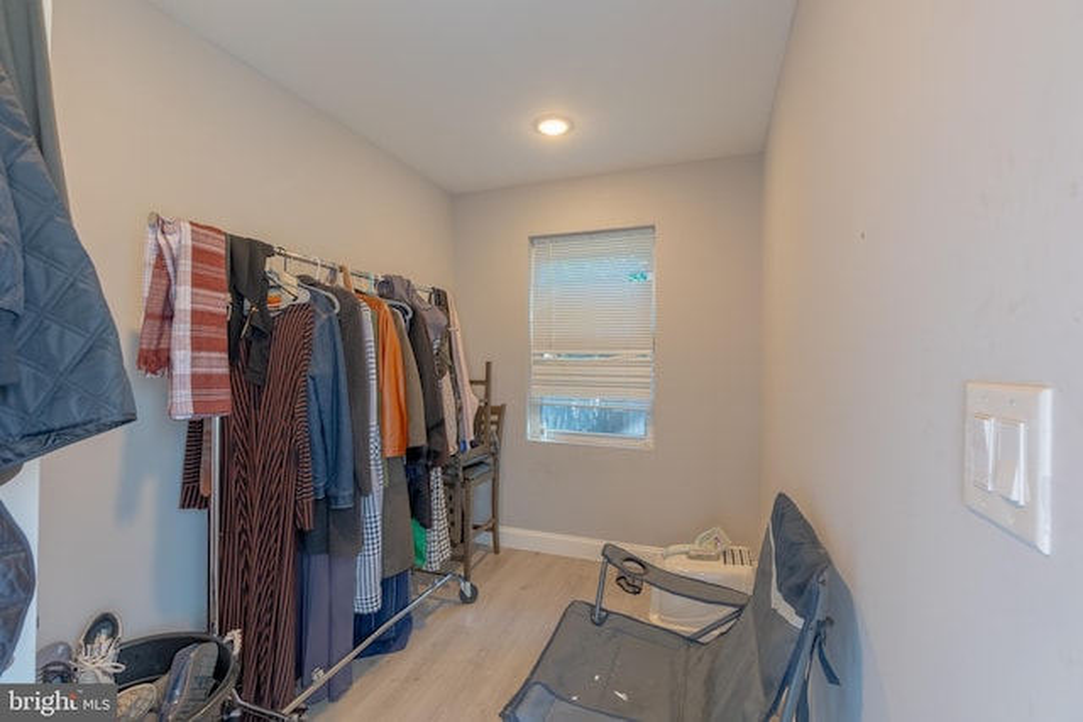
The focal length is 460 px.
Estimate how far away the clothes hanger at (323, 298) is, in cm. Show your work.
Opposite edges: (301, 286), (339, 304)
Real size ≈ 14.8 cm
Size in pixels = √((339 - 301)² + (304 - 286)²) = 42 px
Depth = focal length × real size / size in pixels = 460 × 14.8 / 42 = 162.1 cm
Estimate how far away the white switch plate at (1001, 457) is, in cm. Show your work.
Opposite edges: (1039, 385), (1038, 551)
Real size ≈ 15.1 cm
Size in pixels = √((1039 - 1038)² + (551 - 385)²) = 166 px
Depth = focal length × real size / size in pixels = 460 × 15.1 / 166 = 41.8 cm
